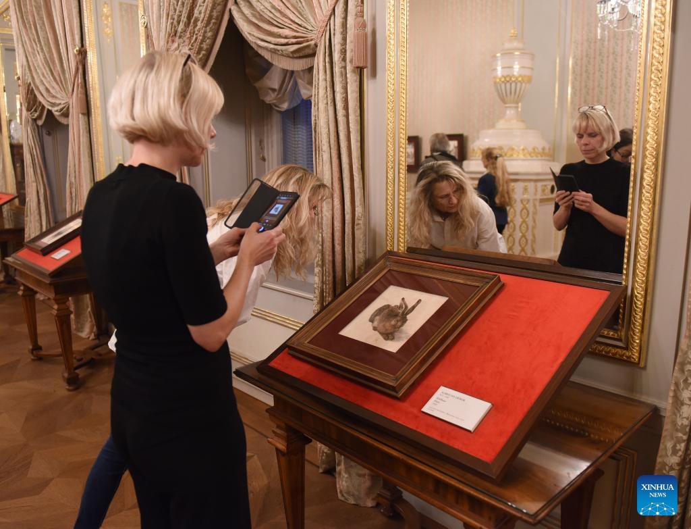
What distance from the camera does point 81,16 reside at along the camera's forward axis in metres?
5.07

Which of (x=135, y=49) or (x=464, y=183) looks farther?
(x=135, y=49)

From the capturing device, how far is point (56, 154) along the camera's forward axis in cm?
716

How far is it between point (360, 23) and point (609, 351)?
5.36ft

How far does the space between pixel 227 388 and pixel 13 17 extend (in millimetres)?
6410

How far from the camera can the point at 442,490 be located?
1.48m

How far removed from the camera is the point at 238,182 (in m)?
4.46

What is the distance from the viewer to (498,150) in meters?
2.15

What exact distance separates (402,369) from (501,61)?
3.87 feet

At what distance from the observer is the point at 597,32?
1806 mm

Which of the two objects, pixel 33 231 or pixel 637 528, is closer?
pixel 637 528

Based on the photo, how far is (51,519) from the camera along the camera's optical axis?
8.85 ft

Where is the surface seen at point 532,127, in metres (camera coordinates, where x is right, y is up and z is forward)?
(0.66, 0.48, 2.01)

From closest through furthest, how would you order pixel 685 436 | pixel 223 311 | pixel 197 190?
pixel 223 311
pixel 685 436
pixel 197 190

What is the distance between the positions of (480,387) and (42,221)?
6.40 meters

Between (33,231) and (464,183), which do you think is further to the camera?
(33,231)

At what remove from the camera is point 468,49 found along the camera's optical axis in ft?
7.15

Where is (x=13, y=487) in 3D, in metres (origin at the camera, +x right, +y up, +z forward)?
(-1.72, -1.15, 2.96)

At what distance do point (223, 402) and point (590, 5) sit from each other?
5.39 ft

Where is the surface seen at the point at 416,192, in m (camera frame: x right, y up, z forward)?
(0.31, 0.31, 2.48)

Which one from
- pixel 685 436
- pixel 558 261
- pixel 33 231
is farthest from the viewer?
pixel 33 231

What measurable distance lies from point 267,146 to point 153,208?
3236mm

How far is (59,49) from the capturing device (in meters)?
5.53
